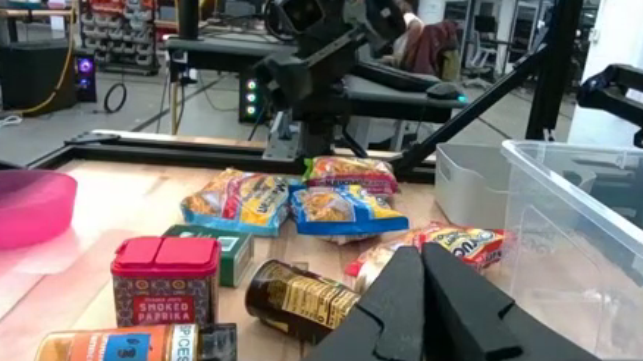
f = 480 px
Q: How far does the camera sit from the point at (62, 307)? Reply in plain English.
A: It's roughly 409 mm from the lens.
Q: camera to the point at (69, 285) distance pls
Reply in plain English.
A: It's 442 mm away.
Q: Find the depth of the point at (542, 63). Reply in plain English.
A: Depth: 710 mm.
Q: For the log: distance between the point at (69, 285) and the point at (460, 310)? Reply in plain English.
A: Around 450 mm, point to point.
